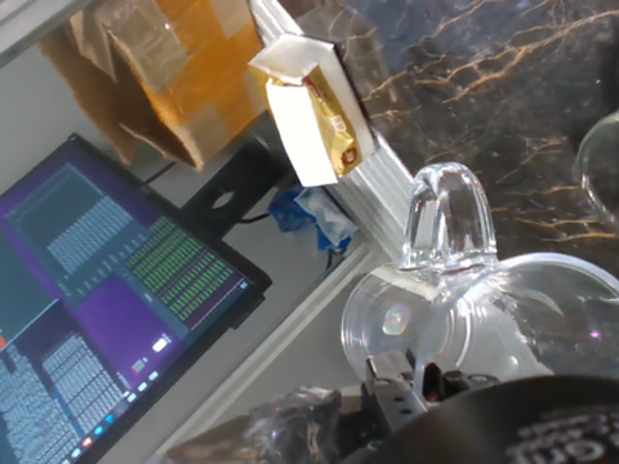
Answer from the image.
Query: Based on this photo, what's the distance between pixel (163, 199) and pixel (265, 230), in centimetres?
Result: 19.1 centimetres
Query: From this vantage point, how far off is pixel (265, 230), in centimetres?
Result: 89.6 centimetres
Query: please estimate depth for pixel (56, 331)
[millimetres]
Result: 671 millimetres
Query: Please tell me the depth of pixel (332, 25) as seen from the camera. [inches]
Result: 19.8 inches
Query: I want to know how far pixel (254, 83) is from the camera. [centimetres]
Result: 64.8 centimetres
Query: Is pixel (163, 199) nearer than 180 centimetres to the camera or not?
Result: yes
